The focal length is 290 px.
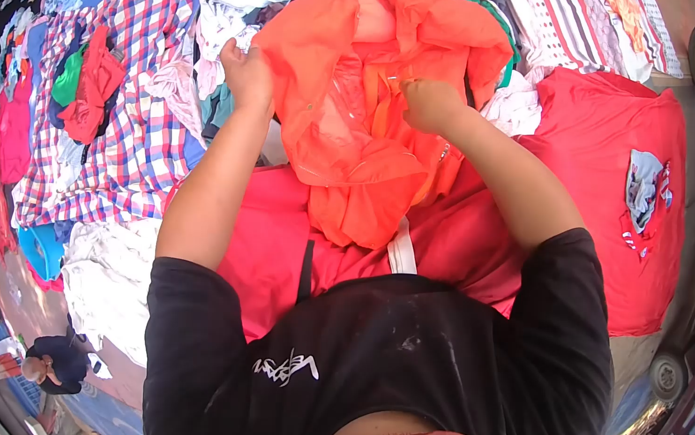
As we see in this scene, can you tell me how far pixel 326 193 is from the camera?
52.5 centimetres

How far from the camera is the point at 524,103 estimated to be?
0.639 m

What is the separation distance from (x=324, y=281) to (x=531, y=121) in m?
0.692

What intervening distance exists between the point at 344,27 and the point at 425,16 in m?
0.137

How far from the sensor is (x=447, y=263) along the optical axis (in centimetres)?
42.9

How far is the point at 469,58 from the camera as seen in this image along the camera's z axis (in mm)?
503

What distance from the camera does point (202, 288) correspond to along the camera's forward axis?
0.303 m

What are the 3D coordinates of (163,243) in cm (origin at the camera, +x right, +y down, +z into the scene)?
(-23.3, 3.9, 31.2)

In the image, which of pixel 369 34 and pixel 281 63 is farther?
pixel 369 34

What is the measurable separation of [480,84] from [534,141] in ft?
0.651

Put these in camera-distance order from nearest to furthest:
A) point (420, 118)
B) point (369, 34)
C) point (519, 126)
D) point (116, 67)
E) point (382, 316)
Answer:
point (382, 316)
point (420, 118)
point (369, 34)
point (519, 126)
point (116, 67)

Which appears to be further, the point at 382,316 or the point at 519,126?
the point at 519,126

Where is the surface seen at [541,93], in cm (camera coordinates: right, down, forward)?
(55.6, -33.1, 62.1)

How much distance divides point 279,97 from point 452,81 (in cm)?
34.0

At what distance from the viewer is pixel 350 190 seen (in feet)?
1.786

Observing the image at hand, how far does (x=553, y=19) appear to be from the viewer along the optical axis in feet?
2.096

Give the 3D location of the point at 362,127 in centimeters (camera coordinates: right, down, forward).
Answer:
(3.1, -18.8, 58.4)

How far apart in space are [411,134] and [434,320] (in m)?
0.353

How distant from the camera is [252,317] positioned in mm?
433

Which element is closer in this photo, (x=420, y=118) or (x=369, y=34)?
(x=420, y=118)

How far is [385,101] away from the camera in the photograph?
0.553 meters

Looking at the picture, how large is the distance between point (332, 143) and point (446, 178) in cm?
22.4

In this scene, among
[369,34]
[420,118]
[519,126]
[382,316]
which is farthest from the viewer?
[519,126]
